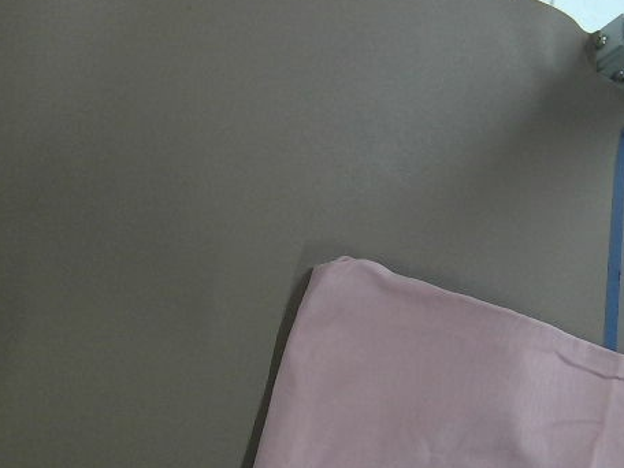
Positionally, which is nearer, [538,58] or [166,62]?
[166,62]

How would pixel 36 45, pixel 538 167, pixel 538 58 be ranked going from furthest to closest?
pixel 538 58, pixel 538 167, pixel 36 45

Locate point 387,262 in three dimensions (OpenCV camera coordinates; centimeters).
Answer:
(3.8, 1.4, 31.9)

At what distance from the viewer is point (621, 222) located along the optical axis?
390 mm

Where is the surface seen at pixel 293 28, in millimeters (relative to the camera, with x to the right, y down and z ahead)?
(-9, -107, 340)

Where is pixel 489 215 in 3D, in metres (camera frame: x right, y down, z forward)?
(0.099, -0.010, 0.352)

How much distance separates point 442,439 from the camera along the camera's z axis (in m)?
0.30

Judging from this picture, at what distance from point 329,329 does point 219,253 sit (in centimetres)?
6.1

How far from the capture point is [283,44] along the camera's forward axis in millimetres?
334

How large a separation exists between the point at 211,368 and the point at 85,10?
0.566 ft

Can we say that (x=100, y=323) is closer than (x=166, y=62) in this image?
Yes

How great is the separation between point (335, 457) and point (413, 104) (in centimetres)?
19.3

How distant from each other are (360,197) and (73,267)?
140 mm

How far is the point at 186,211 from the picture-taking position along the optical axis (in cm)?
28.8

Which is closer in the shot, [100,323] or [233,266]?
[100,323]

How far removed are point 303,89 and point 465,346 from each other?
156 mm

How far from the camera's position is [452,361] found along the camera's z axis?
315mm

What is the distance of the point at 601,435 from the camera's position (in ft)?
1.10

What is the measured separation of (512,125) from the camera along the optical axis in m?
0.38

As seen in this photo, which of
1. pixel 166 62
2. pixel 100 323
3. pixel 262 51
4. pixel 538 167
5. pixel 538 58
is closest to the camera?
pixel 100 323

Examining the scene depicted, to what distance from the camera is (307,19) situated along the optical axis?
34.5 centimetres

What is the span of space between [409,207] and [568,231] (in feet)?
0.35

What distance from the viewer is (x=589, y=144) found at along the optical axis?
399 mm
